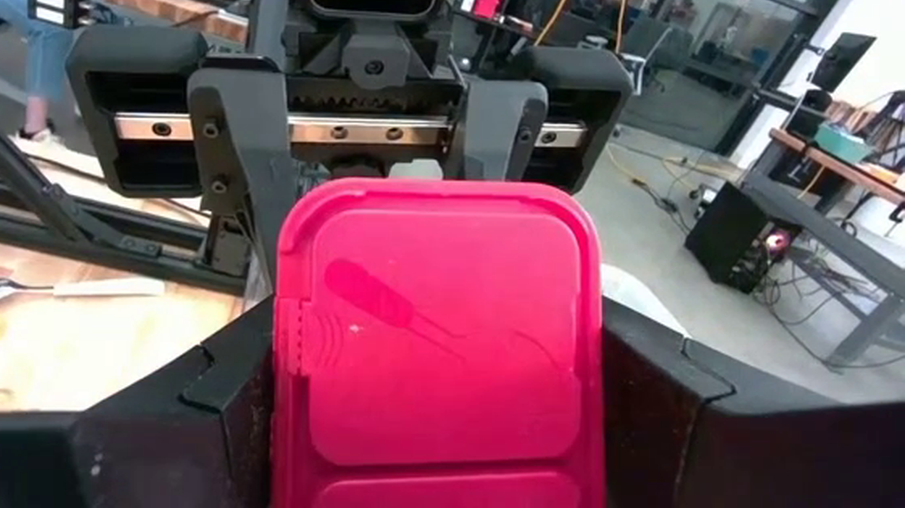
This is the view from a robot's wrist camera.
**Question:** left or right to line up w/ the handle located at (121, 287)?
**Answer:** Left.

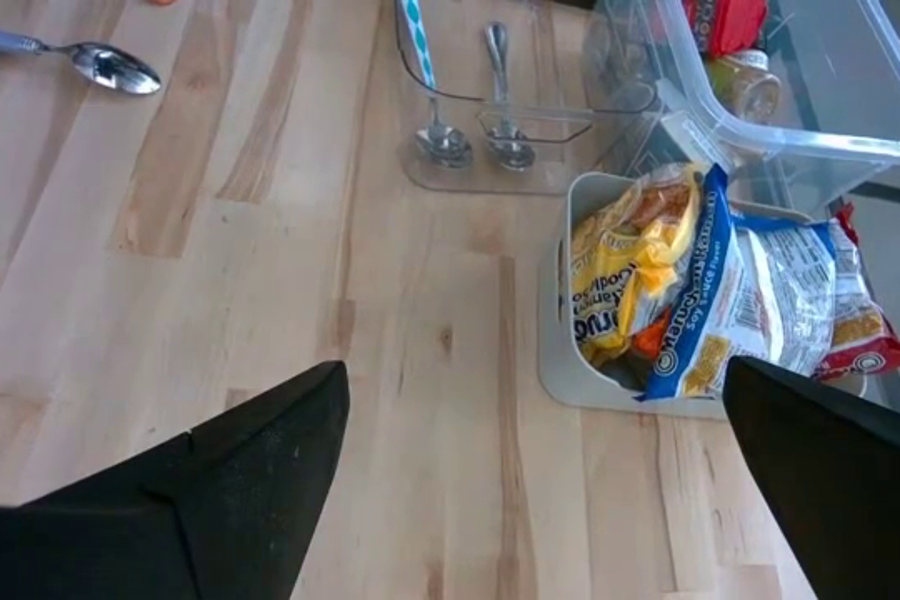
**Question:** left or right to line up w/ the snack bag located at (632, 240)?
**Answer:** Right.

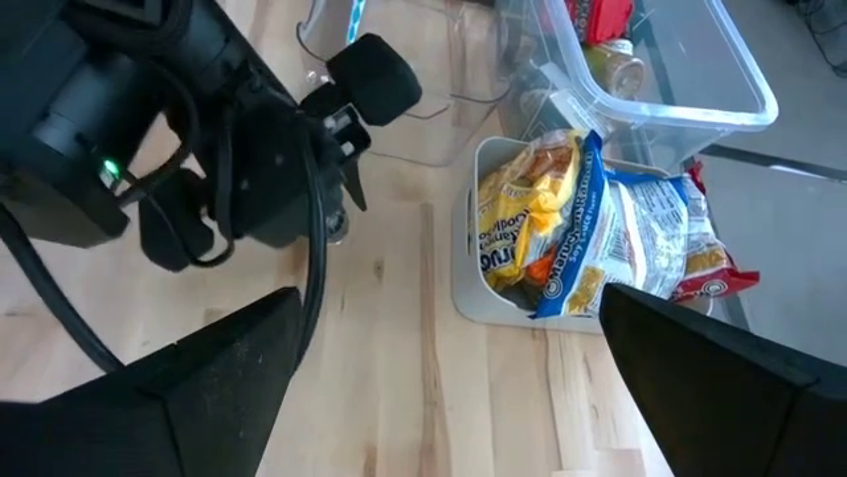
**Question:** left or right to line up w/ the snack bag located at (527, 190)?
**Answer:** Right.

